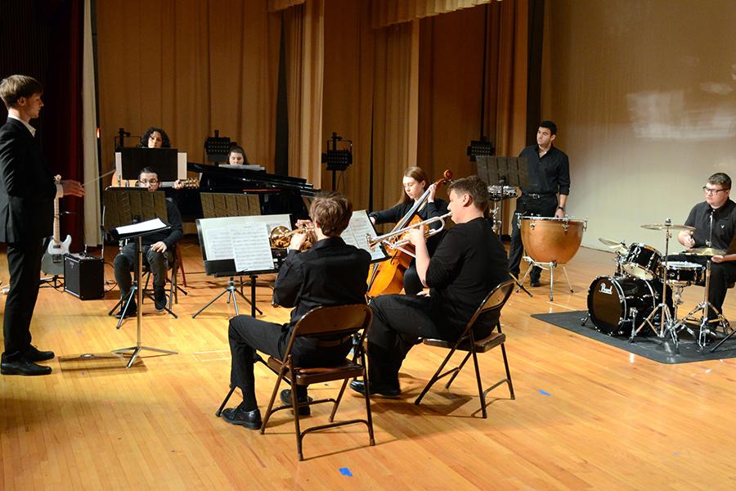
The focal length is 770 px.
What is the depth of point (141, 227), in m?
4.672
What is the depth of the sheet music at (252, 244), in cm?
466.8
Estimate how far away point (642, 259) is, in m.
5.582
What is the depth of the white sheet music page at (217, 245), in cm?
474.6
